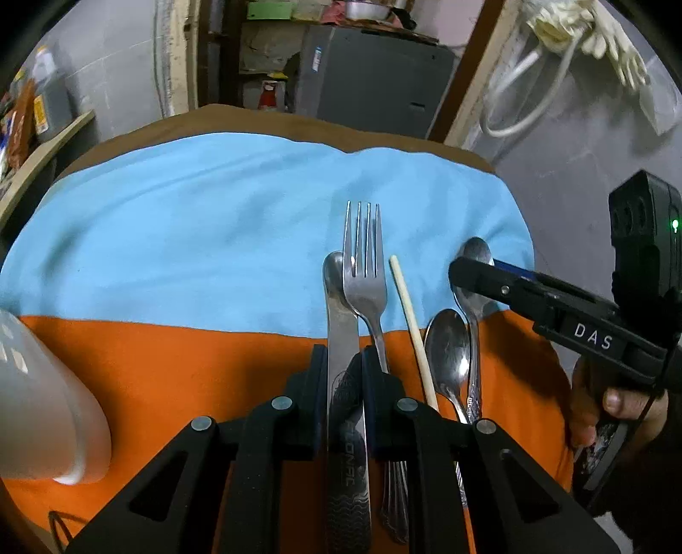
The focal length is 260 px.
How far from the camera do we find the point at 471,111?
0.516 meters

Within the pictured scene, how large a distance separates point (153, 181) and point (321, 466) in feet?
0.635

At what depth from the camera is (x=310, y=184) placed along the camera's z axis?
16.1 cm

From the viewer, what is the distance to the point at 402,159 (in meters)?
0.189

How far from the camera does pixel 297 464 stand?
0.301 ft

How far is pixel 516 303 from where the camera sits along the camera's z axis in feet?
0.394

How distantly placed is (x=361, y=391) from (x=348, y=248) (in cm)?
7.8

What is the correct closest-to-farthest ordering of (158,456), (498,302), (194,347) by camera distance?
(158,456)
(194,347)
(498,302)

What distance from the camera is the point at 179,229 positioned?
0.415ft

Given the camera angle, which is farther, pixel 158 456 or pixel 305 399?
pixel 305 399

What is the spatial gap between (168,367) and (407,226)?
6.26 inches

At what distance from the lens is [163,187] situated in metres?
0.132

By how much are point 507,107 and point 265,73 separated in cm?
143.1

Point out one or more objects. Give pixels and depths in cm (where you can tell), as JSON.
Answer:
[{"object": "fork", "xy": [365, 273], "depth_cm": 14.3}, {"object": "small spoon", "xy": [448, 345], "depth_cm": 13.5}, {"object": "knife", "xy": [341, 341], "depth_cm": 12.4}, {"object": "single chopstick", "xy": [411, 324], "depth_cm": 13.3}, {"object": "white perforated holder", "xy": [47, 392]}]

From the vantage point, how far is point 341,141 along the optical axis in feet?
0.665

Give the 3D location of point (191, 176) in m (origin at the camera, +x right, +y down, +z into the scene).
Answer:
(-0.099, -0.073, 0.140)

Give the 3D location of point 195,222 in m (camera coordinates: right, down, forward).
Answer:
(-0.085, -0.038, 0.131)

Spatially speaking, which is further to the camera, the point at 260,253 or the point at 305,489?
the point at 260,253
